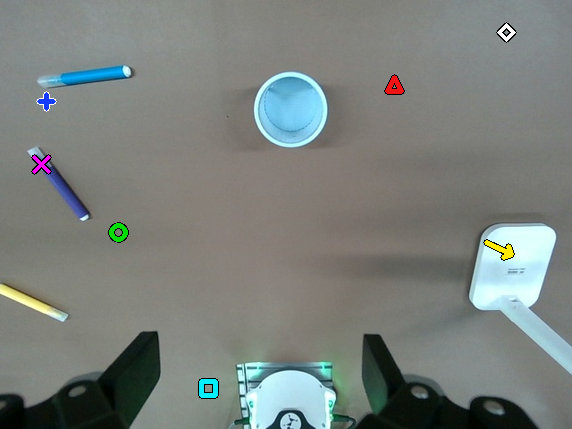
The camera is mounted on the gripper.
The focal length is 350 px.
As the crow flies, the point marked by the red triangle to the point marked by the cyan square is 68.9 centimeters.
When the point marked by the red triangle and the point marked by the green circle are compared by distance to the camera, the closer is the point marked by the red triangle.
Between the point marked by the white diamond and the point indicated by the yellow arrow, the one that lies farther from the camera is the point indicated by the yellow arrow.
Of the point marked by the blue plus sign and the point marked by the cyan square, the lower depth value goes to the point marked by the blue plus sign.
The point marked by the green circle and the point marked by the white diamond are 67.3 centimeters apart.
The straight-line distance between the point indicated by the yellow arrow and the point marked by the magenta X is 78.8 centimeters.
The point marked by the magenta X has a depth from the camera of 54.2 centimeters.
